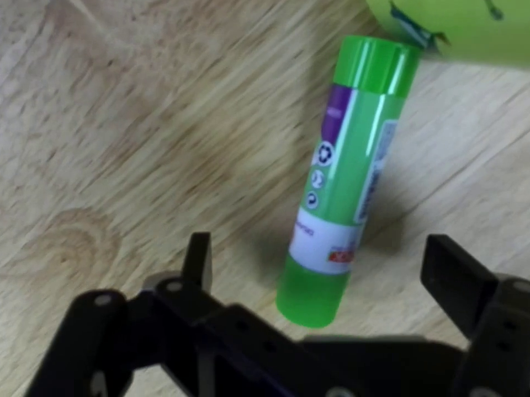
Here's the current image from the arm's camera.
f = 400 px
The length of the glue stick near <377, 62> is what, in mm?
107 millimeters

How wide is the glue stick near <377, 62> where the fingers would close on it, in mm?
23 millimeters

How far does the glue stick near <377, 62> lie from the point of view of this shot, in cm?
12.4 centimeters

